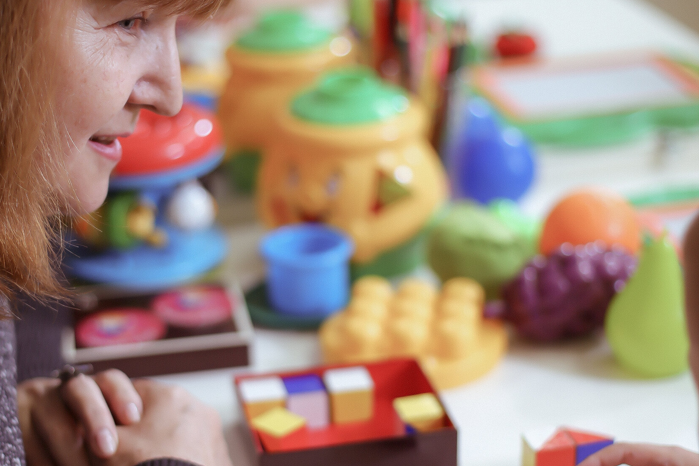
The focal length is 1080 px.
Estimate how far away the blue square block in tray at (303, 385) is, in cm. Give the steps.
Edge pixels: (284, 386), (322, 381)
Real span: about 2.9 cm
Apparent span = sqrt((322 - 284)^2 + (386 - 381)^2) = 38 px
Depth = focal length * real span / apparent span = 1080 * 2.9 / 38 = 82.4 cm
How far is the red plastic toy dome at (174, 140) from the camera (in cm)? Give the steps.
Edge pixels: (121, 146), (221, 131)
Real span: about 9.8 cm
Apparent span = sqrt((221 - 121)^2 + (146 - 131)^2) = 101 px
Depth = focal length * real span / apparent span = 1080 * 9.8 / 101 = 104.8 cm
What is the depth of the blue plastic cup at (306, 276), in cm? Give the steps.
Edge pixels: (306, 223), (306, 317)
Real span: about 8.5 cm
Apparent span = 317 - 223 = 94 px
Depth = focal length * real span / apparent span = 1080 * 8.5 / 94 = 97.7 cm
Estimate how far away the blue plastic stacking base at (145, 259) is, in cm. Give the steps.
Edge pixels: (68, 270), (228, 248)
Real span: about 15.8 cm
Apparent span = sqrt((228 - 68)^2 + (270 - 248)^2) = 162 px
Depth = focal length * real span / apparent span = 1080 * 15.8 / 162 = 105.3 cm
